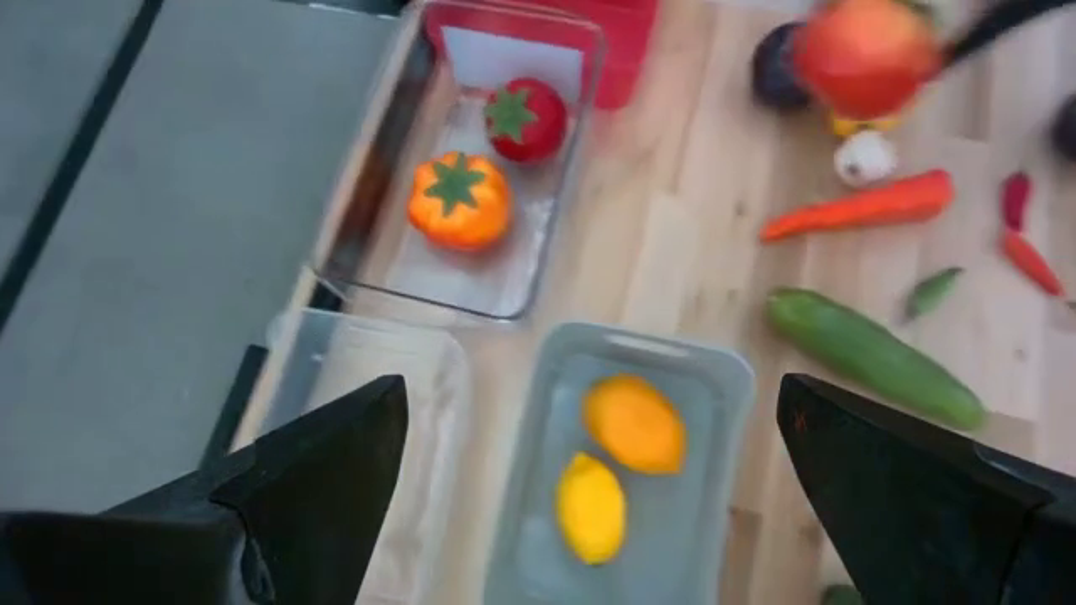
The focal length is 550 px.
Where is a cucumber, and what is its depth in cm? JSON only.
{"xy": [831, 333], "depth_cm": 38.3}
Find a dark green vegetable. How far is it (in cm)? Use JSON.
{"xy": [932, 288], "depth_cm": 41.4}
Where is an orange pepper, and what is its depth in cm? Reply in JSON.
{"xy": [461, 194], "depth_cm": 40.4}
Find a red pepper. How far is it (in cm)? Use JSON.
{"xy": [1017, 184], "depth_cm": 43.3}
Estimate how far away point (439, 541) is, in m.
0.40
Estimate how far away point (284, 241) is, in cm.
140.7
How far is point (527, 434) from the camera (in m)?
0.37
